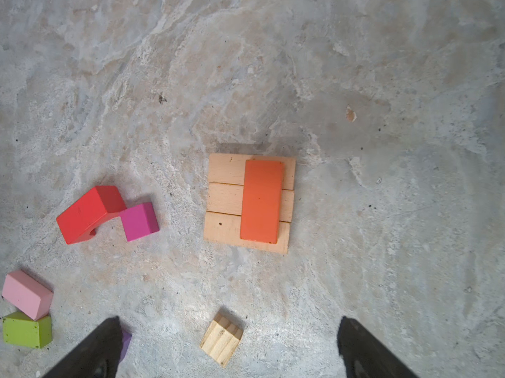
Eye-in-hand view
- With pixel x growing to the right, is the x of the red arch minus the x of the orange block @ x=262, y=201 positive or negative?
- Negative.
- If x-coordinates increased from the right edge toward the left edge, would the red arch have a higher x-coordinate than the orange block @ x=262, y=201?
- Yes.
- Using the usual image convention with the origin at the top-left corner, which has a smaller row index: the small tan block @ x=220, y=338 or the magenta cube @ x=139, y=221?
- The magenta cube.
- If the photo were read like a map with north at the top, which of the small tan block @ x=220, y=338 or the magenta cube @ x=139, y=221 would be further south?
- The small tan block.
